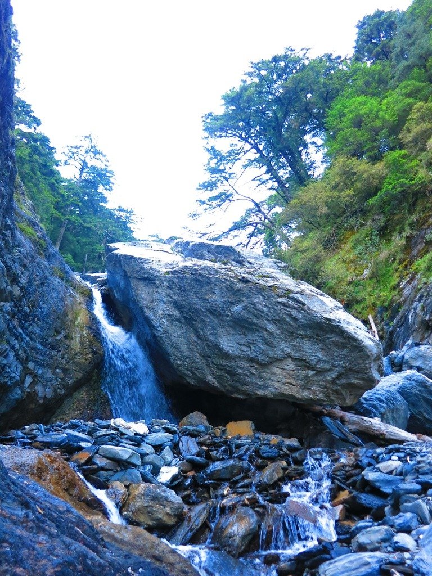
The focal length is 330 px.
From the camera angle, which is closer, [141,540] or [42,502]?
[42,502]

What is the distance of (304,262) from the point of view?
17516 millimetres

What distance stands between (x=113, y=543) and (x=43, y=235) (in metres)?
10.6

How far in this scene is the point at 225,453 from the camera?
625 centimetres

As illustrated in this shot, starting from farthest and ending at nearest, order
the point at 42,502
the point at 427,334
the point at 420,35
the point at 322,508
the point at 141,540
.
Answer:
the point at 420,35
the point at 427,334
the point at 322,508
the point at 141,540
the point at 42,502

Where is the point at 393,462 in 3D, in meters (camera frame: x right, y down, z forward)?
(2.92, 2.88, 5.41)

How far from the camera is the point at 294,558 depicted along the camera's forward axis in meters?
3.79

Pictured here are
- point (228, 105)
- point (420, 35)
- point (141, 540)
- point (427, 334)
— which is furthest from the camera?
point (228, 105)

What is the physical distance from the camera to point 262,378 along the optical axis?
26.4 ft

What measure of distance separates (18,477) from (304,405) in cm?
742

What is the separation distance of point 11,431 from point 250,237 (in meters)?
20.4

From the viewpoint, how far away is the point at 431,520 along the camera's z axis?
12.1 ft

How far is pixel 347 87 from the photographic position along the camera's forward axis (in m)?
22.3

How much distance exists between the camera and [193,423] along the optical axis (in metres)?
7.82

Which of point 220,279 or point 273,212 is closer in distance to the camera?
point 220,279

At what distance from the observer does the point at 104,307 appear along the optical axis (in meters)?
12.4

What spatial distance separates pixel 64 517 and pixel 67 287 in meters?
9.57

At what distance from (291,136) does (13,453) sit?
25.6m

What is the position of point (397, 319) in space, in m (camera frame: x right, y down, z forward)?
(7.11, 1.22, 12.84)

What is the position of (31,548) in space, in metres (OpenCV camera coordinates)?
(-0.87, 1.23, 1.55)

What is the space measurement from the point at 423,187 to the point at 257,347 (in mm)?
12043

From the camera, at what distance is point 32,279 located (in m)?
9.21

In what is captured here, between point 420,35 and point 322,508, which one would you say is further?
point 420,35
